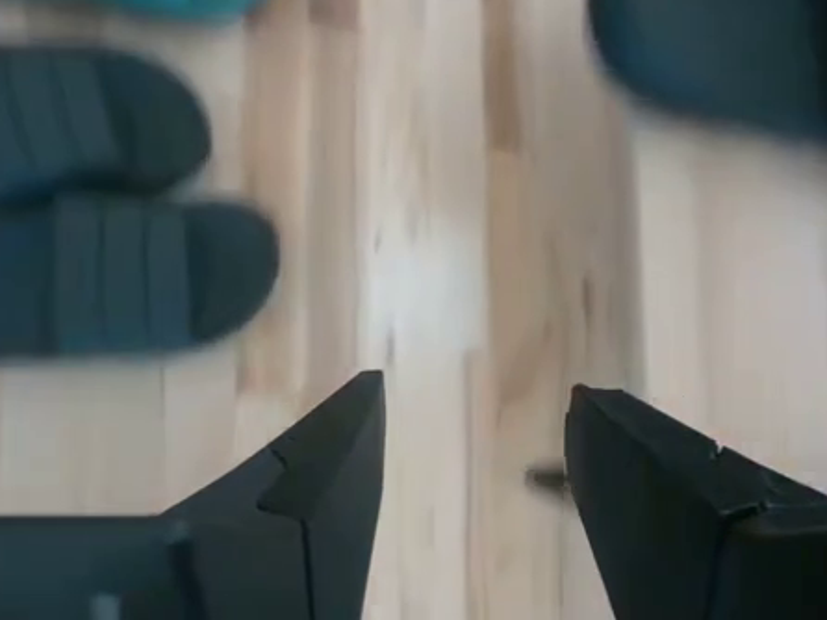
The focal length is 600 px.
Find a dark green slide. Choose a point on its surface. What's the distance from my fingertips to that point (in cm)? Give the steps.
Where the fingertips would meet: pixel (475, 392), depth ≈ 10.9 cm
Dark green slide: pixel (91, 275), depth ≈ 32.1 cm
Ahead = object depth − fingertip depth = 32.1 − 10.9 = 21.2 cm
Right of the fingertips ≈ -18.5 cm
Down from the fingertips ≈ -2.6 cm
Straight-line distance = √(ahead² + right² + down²) = √(21.2² + (-18.5)² + (-2.6)²) = 28.3 cm
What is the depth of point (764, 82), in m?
0.29
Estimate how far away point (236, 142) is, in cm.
40.6
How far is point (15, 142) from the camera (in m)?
0.32
